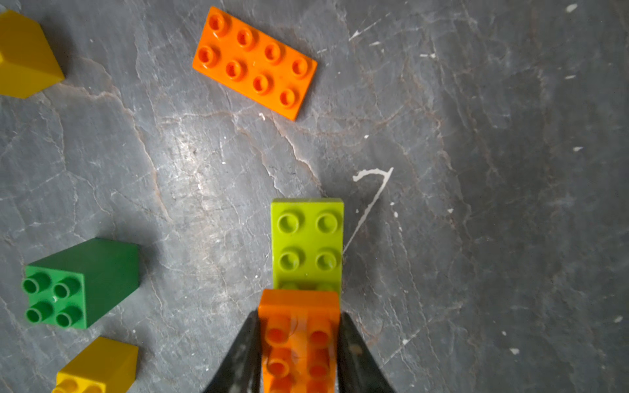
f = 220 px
Input: If the photo is cropped starting at the upper edge, would the yellow brick at [101, 370] be removed before the green brick at [75, 284]?
Output: No.
Input: For a person standing where the camera is and facing the same way, which hand, left or right, is farther from the green brick at [75, 284]?
Output: Right.
Input: When the yellow brick at [101, 370] is dragged toward the photo's centre, which side of it trails, left or right?
Output: Left.
